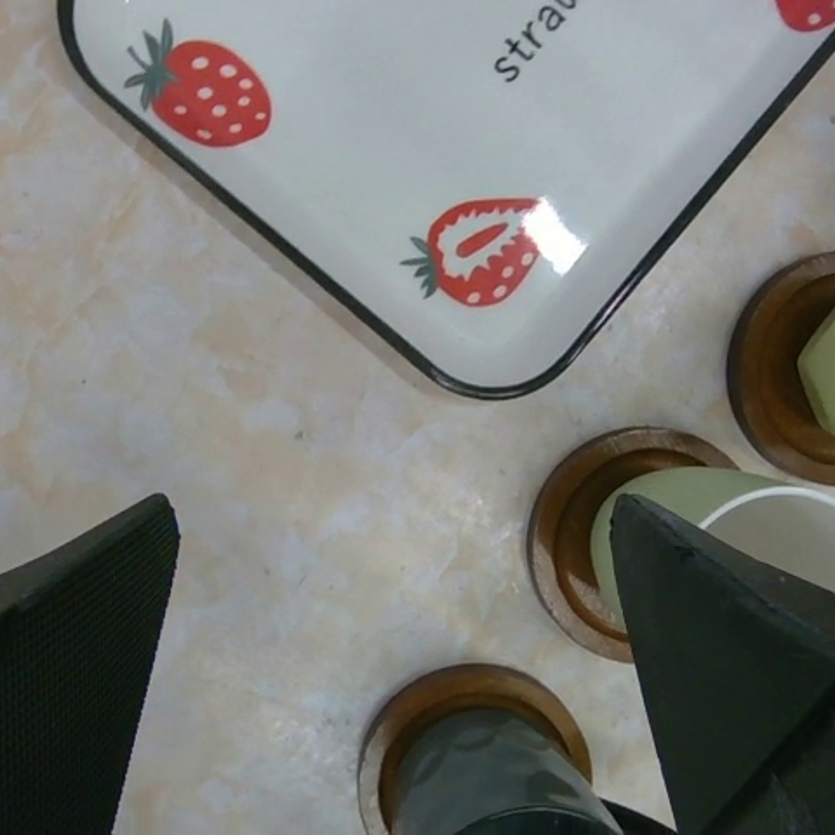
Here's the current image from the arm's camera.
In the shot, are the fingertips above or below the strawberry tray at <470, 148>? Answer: below
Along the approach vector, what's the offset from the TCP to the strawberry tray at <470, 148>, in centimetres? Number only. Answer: 22.3
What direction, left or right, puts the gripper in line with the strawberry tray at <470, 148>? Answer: right
